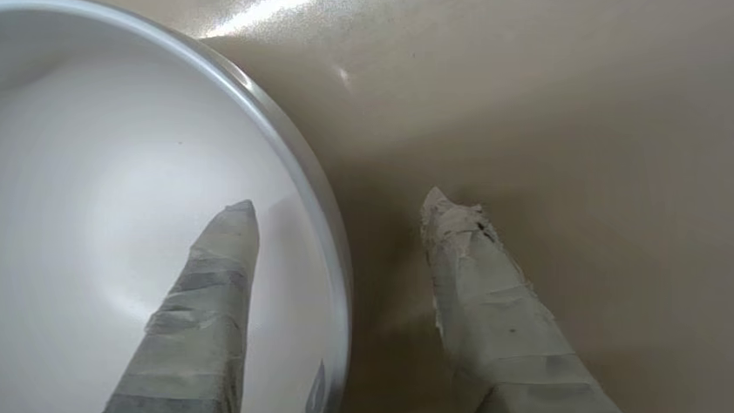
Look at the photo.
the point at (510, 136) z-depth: 15.2 centimetres
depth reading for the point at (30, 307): 13.4 centimetres
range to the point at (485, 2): 14.5 centimetres
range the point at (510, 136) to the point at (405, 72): 3.1 centimetres
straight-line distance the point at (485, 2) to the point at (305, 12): 4.5 centimetres
